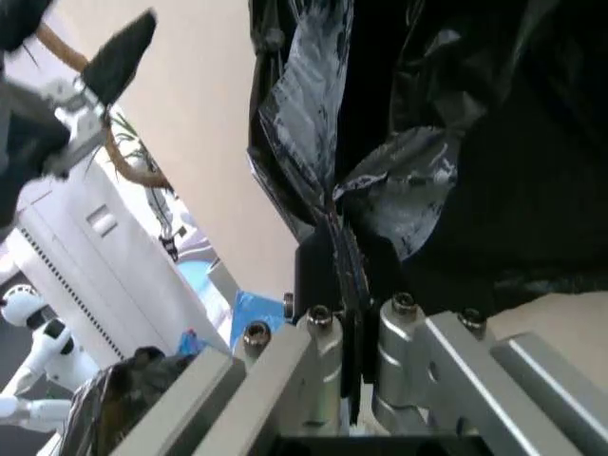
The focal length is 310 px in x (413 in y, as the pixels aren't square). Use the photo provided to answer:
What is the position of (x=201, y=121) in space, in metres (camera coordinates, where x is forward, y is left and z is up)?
(0.511, 0.164, 0.135)

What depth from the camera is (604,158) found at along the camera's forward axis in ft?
0.761

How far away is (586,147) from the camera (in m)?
0.235

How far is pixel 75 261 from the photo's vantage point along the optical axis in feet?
3.166

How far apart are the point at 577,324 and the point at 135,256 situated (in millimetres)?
1144

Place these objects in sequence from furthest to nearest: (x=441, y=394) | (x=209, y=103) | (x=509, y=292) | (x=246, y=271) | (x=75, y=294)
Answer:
1. (x=75, y=294)
2. (x=246, y=271)
3. (x=209, y=103)
4. (x=509, y=292)
5. (x=441, y=394)

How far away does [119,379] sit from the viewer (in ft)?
2.609

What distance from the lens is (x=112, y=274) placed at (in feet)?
3.327

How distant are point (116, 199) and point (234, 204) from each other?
73.2 cm

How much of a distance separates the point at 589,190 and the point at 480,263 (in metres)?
0.094

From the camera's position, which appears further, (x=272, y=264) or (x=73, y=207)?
(x=73, y=207)

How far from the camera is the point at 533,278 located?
0.295 meters

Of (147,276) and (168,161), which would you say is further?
(147,276)

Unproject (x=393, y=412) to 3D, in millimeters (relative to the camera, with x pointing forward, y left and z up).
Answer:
(98, -30, -44)

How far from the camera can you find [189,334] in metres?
1.017

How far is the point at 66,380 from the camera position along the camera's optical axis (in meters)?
1.752

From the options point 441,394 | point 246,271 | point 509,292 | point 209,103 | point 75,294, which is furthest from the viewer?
point 75,294

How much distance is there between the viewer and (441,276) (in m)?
0.324

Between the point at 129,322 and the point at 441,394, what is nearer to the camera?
the point at 441,394

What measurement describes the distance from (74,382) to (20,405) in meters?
0.231

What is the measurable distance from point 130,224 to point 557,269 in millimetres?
1160

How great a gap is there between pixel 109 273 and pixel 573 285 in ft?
3.764

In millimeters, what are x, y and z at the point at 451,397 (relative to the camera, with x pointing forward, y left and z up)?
(73, -36, -30)
